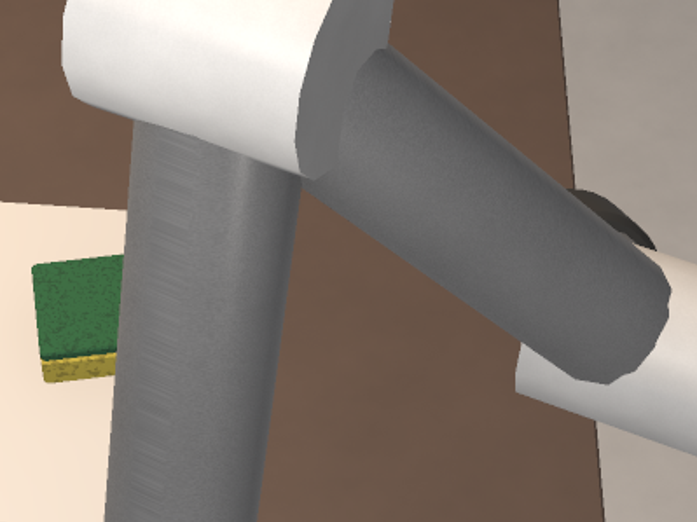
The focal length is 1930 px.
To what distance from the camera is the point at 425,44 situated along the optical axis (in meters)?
1.50

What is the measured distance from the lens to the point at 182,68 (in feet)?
1.97

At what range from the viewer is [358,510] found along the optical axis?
1195mm

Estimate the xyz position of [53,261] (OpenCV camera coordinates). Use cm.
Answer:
(-16.7, 0.0, 109.0)

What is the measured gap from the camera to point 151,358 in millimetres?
674

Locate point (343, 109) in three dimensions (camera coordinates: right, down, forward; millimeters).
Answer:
(-2, -50, 632)

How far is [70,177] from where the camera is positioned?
139.4 cm

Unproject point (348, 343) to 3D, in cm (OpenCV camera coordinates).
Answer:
(0.0, 5.5, 129.0)

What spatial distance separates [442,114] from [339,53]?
0.07m

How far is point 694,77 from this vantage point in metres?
2.42

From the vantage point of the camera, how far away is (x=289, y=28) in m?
0.59

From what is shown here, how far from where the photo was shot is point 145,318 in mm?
666

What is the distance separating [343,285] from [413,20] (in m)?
0.29

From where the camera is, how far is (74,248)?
1.10 meters
